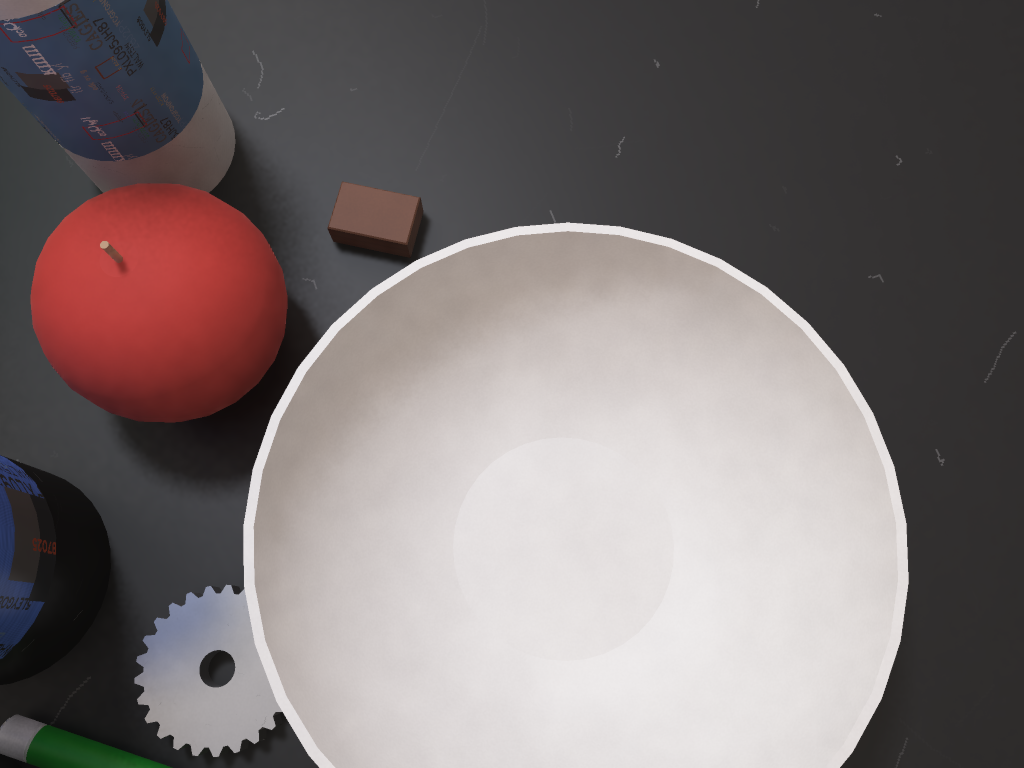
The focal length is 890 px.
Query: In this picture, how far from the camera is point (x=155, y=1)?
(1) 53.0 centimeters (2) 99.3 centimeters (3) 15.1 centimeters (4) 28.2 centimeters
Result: (4) 28.2 centimeters
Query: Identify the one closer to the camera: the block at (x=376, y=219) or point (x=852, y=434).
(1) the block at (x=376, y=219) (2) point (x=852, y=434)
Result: (2) point (x=852, y=434)
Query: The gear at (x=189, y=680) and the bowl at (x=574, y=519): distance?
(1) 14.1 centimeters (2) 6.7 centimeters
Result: (1) 14.1 centimeters
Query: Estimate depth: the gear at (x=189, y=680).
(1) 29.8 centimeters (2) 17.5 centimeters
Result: (1) 29.8 centimeters
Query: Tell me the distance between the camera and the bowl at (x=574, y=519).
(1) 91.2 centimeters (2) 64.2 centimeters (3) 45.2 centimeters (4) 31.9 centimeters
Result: (4) 31.9 centimeters
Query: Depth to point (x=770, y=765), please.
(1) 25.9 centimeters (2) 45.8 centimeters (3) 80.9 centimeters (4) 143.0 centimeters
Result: (1) 25.9 centimeters
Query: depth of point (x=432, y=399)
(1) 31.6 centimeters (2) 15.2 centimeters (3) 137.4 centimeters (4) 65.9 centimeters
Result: (1) 31.6 centimeters
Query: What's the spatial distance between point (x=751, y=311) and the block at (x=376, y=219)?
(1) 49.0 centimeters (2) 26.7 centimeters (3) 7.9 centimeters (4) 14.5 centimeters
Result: (4) 14.5 centimeters
